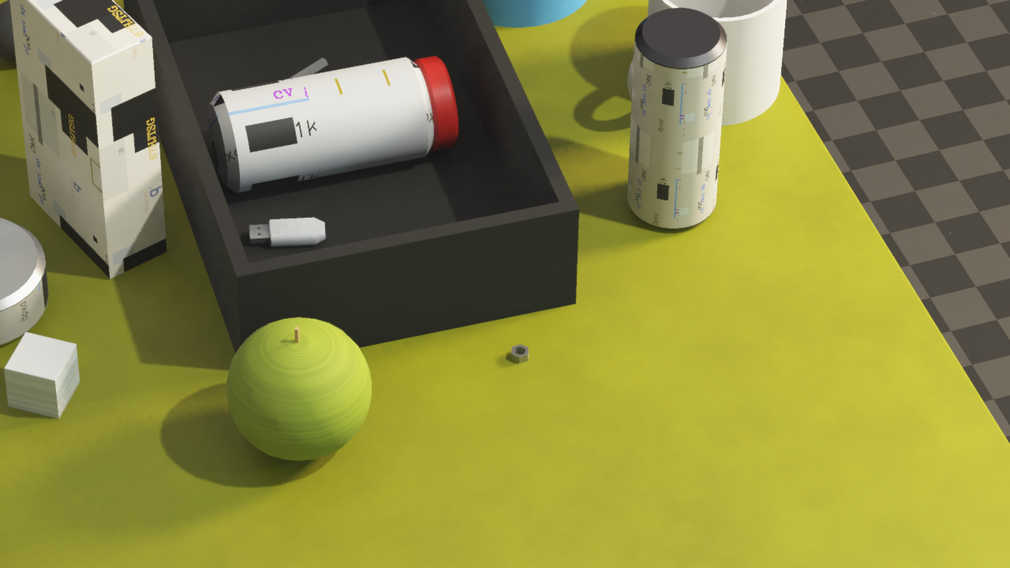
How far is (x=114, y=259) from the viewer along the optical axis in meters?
2.168

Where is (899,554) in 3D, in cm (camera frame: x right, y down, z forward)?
(21.5, 14.7, 202.9)

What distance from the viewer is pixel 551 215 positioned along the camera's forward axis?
6.928 feet

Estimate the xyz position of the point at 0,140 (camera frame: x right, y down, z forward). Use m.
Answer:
(-0.307, -0.087, 2.264)

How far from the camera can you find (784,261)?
7.201 ft

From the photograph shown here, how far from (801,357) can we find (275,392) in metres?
0.316

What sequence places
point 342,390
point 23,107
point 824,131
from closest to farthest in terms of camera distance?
1. point 342,390
2. point 23,107
3. point 824,131

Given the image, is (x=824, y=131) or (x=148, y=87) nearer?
(x=148, y=87)

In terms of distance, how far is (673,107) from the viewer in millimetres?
2141

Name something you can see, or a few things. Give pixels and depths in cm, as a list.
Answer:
- can [676,117]: 214.6 cm
- box [91,127]: 210.0 cm

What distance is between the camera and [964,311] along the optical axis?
3249 mm

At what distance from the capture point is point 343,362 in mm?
2037

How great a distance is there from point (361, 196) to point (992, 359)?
110.8cm

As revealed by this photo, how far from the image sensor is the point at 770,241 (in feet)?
7.240

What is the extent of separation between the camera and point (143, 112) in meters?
2.110

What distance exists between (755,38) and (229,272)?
36.6cm

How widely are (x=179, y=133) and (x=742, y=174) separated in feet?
1.123

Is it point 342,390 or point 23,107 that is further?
point 23,107
